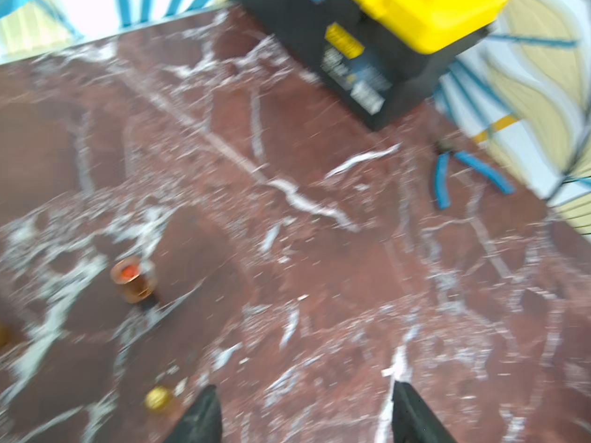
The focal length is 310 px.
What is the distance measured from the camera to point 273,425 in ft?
0.832

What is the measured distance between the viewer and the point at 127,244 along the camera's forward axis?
30.0 cm

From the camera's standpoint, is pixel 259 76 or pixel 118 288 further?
pixel 259 76

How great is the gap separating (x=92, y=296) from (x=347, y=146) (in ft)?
1.046

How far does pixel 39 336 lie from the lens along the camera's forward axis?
253mm

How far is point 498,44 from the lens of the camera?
0.446 metres

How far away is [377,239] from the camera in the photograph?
1.168 ft

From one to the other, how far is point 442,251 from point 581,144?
0.279m

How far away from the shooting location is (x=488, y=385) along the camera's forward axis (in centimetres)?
30.1

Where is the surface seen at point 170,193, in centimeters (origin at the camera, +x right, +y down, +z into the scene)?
(-13.0, -2.7, 33.3)

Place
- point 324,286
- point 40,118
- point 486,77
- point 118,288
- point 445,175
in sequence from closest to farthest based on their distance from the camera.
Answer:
1. point 118,288
2. point 324,286
3. point 40,118
4. point 445,175
5. point 486,77

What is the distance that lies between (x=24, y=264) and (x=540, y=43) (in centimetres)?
63.3

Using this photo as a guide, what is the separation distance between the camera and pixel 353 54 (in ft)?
1.278

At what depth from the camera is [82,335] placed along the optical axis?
0.259m

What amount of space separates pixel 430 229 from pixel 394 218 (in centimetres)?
4.8

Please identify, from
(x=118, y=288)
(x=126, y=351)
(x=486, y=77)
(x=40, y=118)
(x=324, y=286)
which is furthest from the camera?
(x=486, y=77)

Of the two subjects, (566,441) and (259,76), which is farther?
(259,76)

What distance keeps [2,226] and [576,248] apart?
0.651 metres

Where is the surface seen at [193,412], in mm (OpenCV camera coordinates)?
(-26, 45, 81)

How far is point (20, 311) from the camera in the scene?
259 mm

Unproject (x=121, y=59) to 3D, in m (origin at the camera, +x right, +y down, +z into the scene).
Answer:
(-0.221, -0.195, 0.409)

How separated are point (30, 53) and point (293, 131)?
1.086 feet

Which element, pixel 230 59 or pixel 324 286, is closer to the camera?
pixel 324 286
